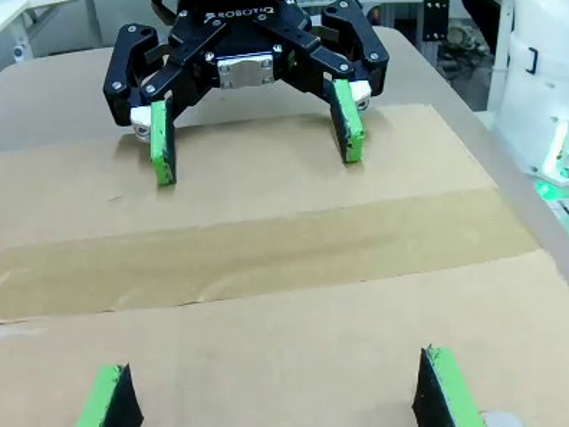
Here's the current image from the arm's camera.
the surface at (x=417, y=216) depth from viewpoint - 226 mm.
the surface at (x=141, y=248) / the surface at (x=210, y=324) distance - 56 mm.
camera-to-surface at (x=210, y=324) distance - 181 mm.
the surface at (x=391, y=187) camera distance - 244 mm.
the surface at (x=141, y=248) z-depth - 218 mm.
